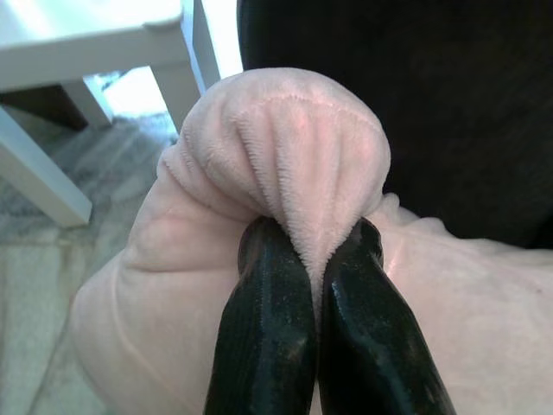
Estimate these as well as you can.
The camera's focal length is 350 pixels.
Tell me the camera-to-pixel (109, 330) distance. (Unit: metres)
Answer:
0.121 metres
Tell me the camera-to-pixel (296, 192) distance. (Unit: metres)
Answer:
0.071 metres
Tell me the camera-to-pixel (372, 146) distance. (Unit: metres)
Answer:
0.082 metres
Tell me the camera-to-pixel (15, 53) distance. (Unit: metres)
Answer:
0.378 metres
